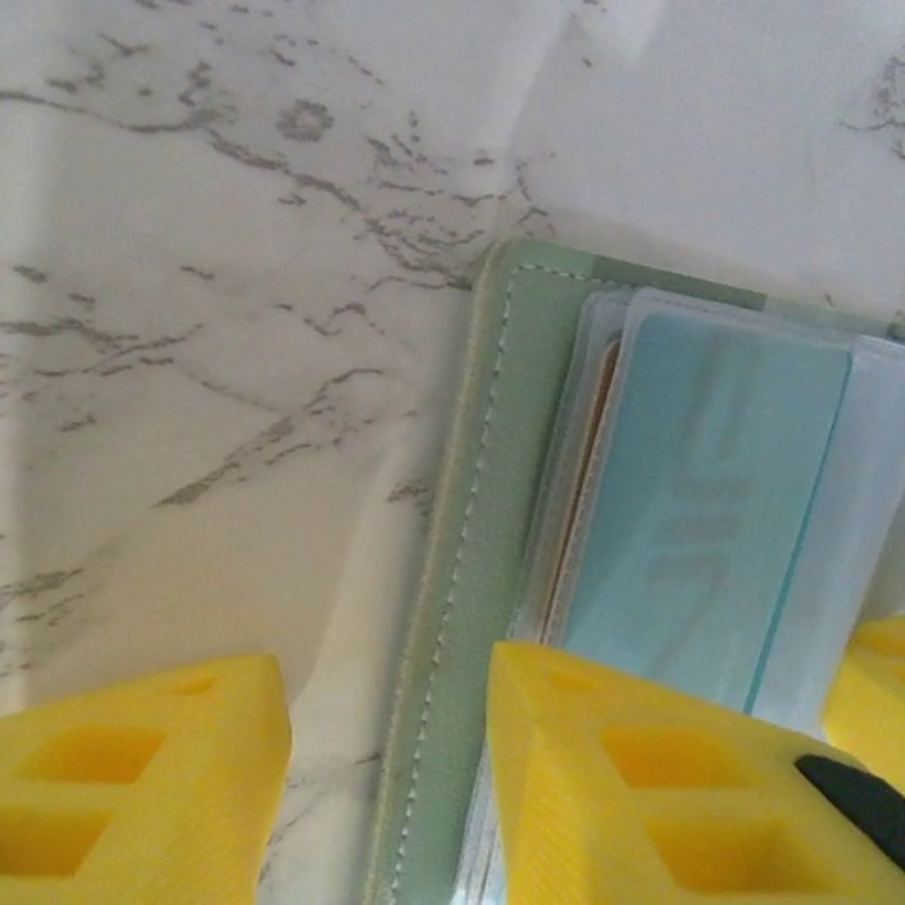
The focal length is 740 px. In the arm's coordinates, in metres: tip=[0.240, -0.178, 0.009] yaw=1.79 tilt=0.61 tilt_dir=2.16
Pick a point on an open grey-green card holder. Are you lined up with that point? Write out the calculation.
Open grey-green card holder: at (496, 491)
Spot straight below the gripper: (366, 668)
Offset right in the picture: about 0.017 m
Offset up in the picture: about 0.023 m
Picture right, in the arm's axes = (cos(yaw), sin(yaw)) = (cos(1.79), sin(1.79)) = (-0.217, 0.976)
Picture up, in the arm's axes = (-sin(yaw), cos(yaw)) = (-0.976, -0.217)
Move = offset right * picture right + offset up * picture up = 0.017 * (-0.217, 0.976) + 0.023 * (-0.976, -0.217) = (-0.026, 0.012) m
Target = tip + move = (0.240, -0.178) + (-0.026, 0.012) = (0.214, -0.166) m
Distance to move = sqrt((-0.026)^2 + 0.012^2) = 0.029 m
Lined up (within 0.02 m)? 0.029 >= 0.02, so no
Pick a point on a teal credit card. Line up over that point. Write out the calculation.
Teal credit card: at (713, 510)
Spot straight below the gripper: (366, 668)
Offset right in the picture: about 0.053 m
Offset up in the picture: about 0.015 m
Picture right, in the arm's axes = (cos(yaw), sin(yaw)) = (cos(1.79), sin(1.79)) = (-0.217, 0.976)
Picture up, in the arm's axes = (-sin(yaw), cos(yaw)) = (-0.976, -0.217)
Move = offset right * picture right + offset up * picture up = 0.053 * (-0.217, 0.976) + 0.015 * (-0.976, -0.217) = (-0.026, 0.048) m
Target = tip + move = (0.240, -0.178) + (-0.026, 0.048) = (0.214, -0.130) m
Distance to move = sqrt((-0.026)^2 + 0.048^2) = 0.055 m
Lined up to begin with (within 0.02 m)? 0.055 >= 0.02, so no
